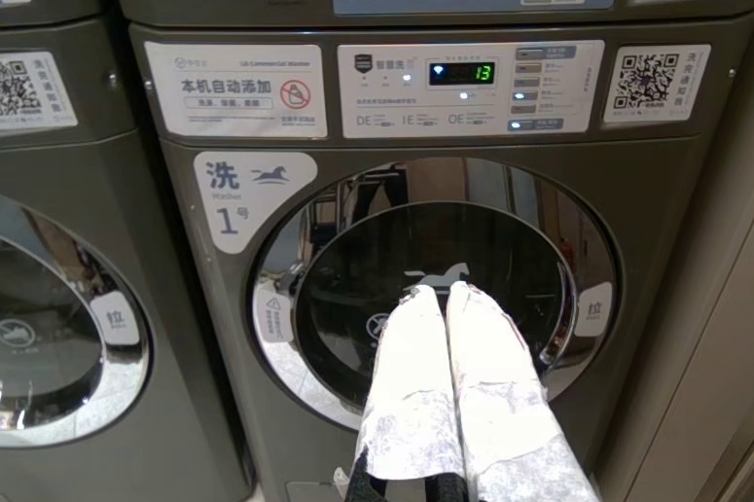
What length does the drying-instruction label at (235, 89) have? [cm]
18.7
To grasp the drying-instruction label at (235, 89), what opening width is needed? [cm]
10.1
